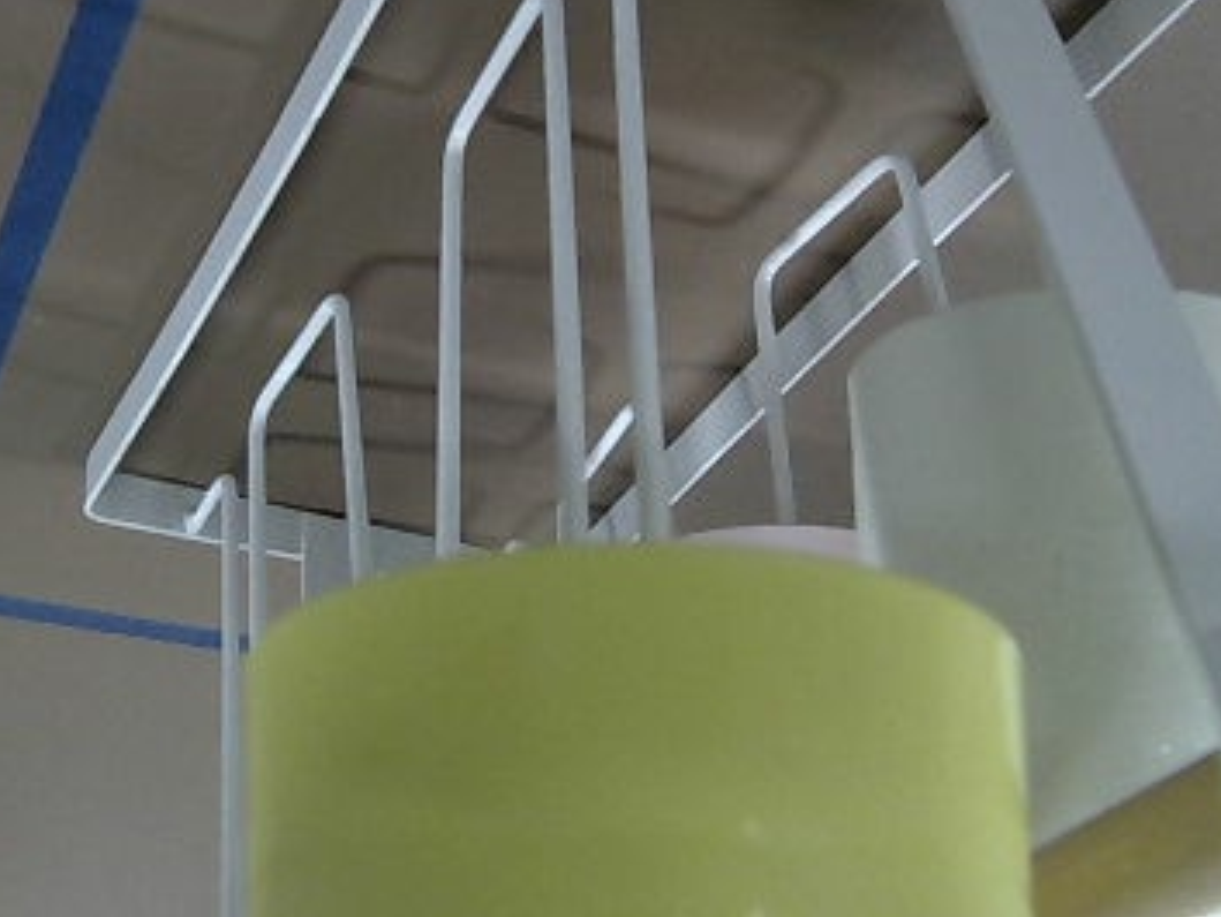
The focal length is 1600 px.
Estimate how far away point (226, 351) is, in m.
0.348
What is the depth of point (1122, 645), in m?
0.200
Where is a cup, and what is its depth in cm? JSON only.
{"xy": [638, 835], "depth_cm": 10.1}
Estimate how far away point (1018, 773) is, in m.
0.123
